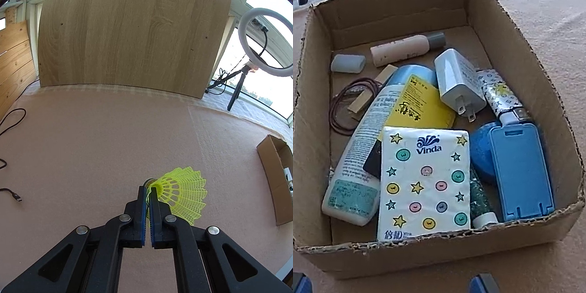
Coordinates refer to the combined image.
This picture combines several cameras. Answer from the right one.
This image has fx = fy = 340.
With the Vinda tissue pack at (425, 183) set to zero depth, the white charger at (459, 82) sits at 5.6 centimeters.
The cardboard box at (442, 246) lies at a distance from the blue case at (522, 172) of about 8.1 centimeters.
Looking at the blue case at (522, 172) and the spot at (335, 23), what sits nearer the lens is the blue case at (522, 172).
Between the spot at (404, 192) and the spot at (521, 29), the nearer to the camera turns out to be the spot at (404, 192).
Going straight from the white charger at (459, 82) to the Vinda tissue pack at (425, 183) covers 9.2 centimeters.
